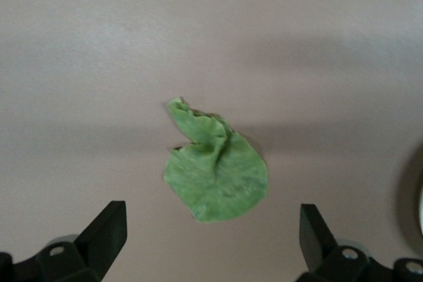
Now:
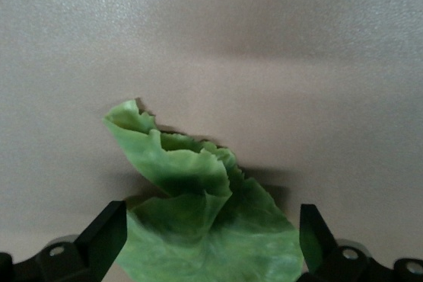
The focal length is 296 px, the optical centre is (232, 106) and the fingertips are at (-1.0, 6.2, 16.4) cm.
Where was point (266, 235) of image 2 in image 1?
[247, 162]
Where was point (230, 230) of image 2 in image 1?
[228, 161]
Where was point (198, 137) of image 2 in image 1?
[210, 113]
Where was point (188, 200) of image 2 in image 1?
[206, 143]
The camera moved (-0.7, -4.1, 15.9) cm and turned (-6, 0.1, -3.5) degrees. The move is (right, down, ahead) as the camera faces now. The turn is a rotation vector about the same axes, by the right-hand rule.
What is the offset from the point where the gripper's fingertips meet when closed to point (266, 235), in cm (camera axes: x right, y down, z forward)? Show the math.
Match in image 1: (247, 162)
Lens distortion: small
With the camera's turn undone = (247, 162) rotated by (6, -0.1, 3.5) degrees = (244, 131)
Parallax in y = 131 - 235 = -104 px
Pixels from centre = 131 - 106 = 25 px
Depth = (focal length * move down - pixels from centre * move ahead) / parallax = (296 * (-4.1) - 25 * 15.9) / (-104) = (-1213.6 - 397.5) / (-104) = -1611.1 / (-104) = 15.5 cm
Right of the camera = (x - centre x) * depth / focal length = (266 - 232) * 15.5 / 296 = 1.8 cm
Down from the camera = (y - centre y) * depth / focal length = (235 - 106) * 15.5 / 296 = 6.8 cm
From the fingertips = (right, down, depth) - fingertips = (1.8, 6.8, 15.5) - (-1.0, 6.2, 16.4) = (2.8, 0.6, -0.9) cm
Between the fingers? maybe
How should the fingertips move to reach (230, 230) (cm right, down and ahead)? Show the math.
Match in image 1: (228, 161)
Lens distortion: small
With the camera's turn undone = (228, 161) rotated by (6, -0.1, 3.5) degrees = (225, 129)
Parallax in y = 129 - 230 = -101 px
Pixels from centre = 129 - 106 = 23 px
Depth = (focal length * move down - pixels from centre * move ahead) / parallax = (296 * (-4.1) - 23 * 15.9) / (-101) = (-1213.6 - 365.7) / (-101) = -1579.3 / (-101) = 15.6 cm
Right of the camera = (x - centre x) * depth / focal length = (230 - 232) * 15.6 / 296 = -0.1 cm
Down from the camera = (y - centre y) * depth / focal length = (230 - 106) * 15.6 / 296 = 6.5 cm
From the fingertips = (right, down, depth) - fingertips = (-0.1, 6.5, 15.6) - (-1.0, 6.2, 16.4) = (0.9, 0.3, -0.8) cm
Between the fingers? yes
